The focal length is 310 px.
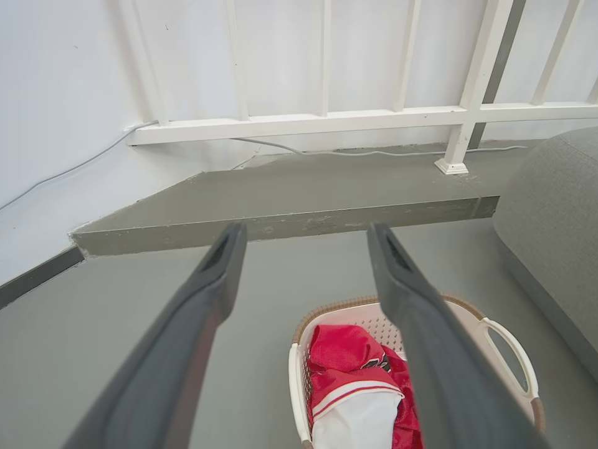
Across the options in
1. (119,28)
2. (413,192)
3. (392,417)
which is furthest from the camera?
(413,192)

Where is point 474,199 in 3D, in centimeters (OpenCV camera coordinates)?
(46.0, -6.7, 79.4)

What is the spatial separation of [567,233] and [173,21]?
0.884 m

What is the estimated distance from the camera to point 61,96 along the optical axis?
566 millimetres

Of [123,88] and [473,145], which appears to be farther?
[473,145]

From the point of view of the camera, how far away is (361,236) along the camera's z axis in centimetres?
78.4

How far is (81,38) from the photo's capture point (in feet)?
1.807

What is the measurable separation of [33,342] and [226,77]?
2.517ft

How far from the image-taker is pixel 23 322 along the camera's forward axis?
60.5 cm

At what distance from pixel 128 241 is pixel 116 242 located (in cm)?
3.1

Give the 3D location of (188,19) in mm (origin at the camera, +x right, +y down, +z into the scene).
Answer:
(-262, -488, 693)

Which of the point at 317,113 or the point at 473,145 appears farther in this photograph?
the point at 473,145

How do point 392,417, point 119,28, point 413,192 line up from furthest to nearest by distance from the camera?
point 413,192
point 119,28
point 392,417

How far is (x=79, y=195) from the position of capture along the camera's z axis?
0.672m

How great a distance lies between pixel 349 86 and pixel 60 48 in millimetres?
746

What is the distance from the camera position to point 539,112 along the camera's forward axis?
806 mm

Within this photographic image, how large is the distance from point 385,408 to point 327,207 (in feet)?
1.528

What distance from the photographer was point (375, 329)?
0.510 m

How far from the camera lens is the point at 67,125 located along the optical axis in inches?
23.37

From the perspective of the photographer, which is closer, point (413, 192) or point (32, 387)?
point (32, 387)

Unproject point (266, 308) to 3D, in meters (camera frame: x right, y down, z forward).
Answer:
(-0.065, 0.171, 0.624)

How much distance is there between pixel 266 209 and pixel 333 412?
1.576 ft

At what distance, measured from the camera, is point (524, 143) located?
1.050m
